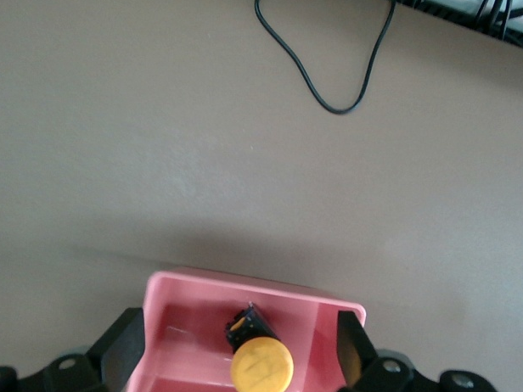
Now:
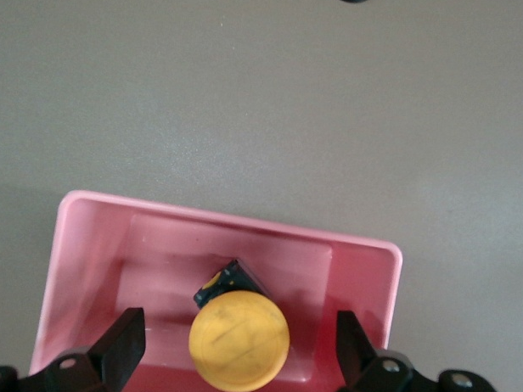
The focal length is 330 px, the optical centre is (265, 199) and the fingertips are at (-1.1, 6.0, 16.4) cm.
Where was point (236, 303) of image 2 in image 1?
[261, 345]
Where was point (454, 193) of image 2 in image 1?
[410, 252]
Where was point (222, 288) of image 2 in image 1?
[245, 330]
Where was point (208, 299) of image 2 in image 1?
[238, 340]
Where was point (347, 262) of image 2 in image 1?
[330, 311]
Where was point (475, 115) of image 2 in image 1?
[426, 196]
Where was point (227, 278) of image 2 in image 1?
[249, 323]
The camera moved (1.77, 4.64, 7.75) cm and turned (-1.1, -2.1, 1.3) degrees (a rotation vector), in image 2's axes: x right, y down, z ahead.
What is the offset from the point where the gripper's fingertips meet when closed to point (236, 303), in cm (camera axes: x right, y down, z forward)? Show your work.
Match in image 1: (261, 345)
Lens distortion: small
Without the rotation = (261, 345) rotated by (1.1, 2.1, -1.3) degrees = (276, 337)
Parallax in x = 276 - 236 = 40 px
Pixels from centre = 276 - 265 = 11 px
Depth = (focal length * move right - pixels from centre * move ahead) / parallax = (330 * 1.77 - 11 * 7.75) / 40 = (584.1 - 85.25) / 40 = 498.85 / 40 = 12.5 cm
Right of the camera = (x - centre x) * depth / focal length = (236 - 265) * 12.5 / 330 = -1.1 cm
Down from the camera = (y - centre y) * depth / focal length = (303 - 199) * 12.5 / 330 = 3.9 cm
Offset = (right, down, depth) - fingertips = (-1.1, 3.9, 12.5) - (-1.1, 6.0, 16.4) = (0.0, -2.1, -3.9) cm
Between the fingers? no
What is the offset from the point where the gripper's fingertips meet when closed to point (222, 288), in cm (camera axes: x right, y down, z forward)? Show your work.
Match in image 1: (245, 330)
Lens distortion: small
Without the rotation = (245, 330) rotated by (1.1, 2.1, -1.3) degrees = (260, 323)
Parallax in x = 260 - 222 = 38 px
Pixels from centre = 260 - 265 = -5 px
Depth = (focal length * move right - pixels from centre * move ahead) / parallax = (330 * 1.77 - (-5) * 7.75) / 38 = (584.1 - (-38.75)) / 38 = 622.85 / 38 = 16.4 cm
Right of the camera = (x - centre x) * depth / focal length = (222 - 265) * 16.4 / 330 = -2.1 cm
Down from the camera = (y - centre y) * depth / focal length = (288 - 199) * 16.4 / 330 = 4.4 cm
Offset = (right, down, depth) - fingertips = (-2.1, 4.4, 16.4) - (-1.1, 6.0, 16.4) = (-1.0, -1.6, 0.0) cm
Between the fingers? maybe
